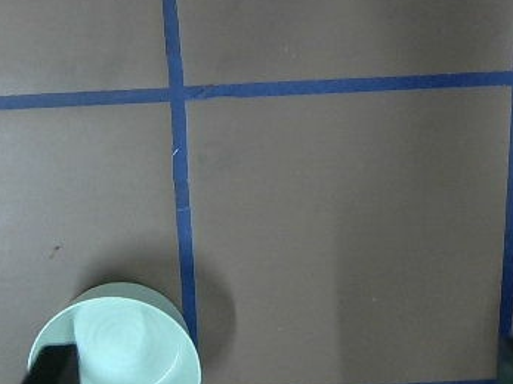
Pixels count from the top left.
Input: Would the gripper still be short of the mint-green round plastic bowl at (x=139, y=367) after advancing 26 centimetres in the direction it points? Format: JSON
Output: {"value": true}
Input: how much left or right till im lined up with the mint-green round plastic bowl
In cm, please. Format: JSON Positive means right.
Output: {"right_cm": -8.6}
Input: by how far is the mint-green round plastic bowl above or below the gripper axis in the wrist cam image
In cm, please. Format: JSON Count down as positive.
Output: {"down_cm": 17.3}
